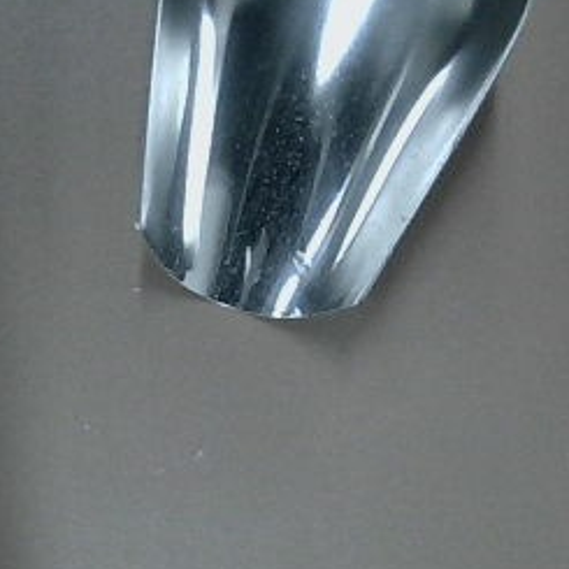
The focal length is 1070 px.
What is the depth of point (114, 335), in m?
0.327
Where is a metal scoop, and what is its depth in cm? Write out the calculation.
Pixel: (337, 73)
Opposite edges: (149, 74), (484, 106)
Size in pixels = sqrt((484 - 149)^2 + (106 - 74)^2) = 337 px
Real size ≈ 9.2 cm
Depth = focal length * real size / size in pixels = 1070 * 9.2 / 337 = 29.2 cm
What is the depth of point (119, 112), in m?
0.320
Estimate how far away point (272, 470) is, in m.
0.331
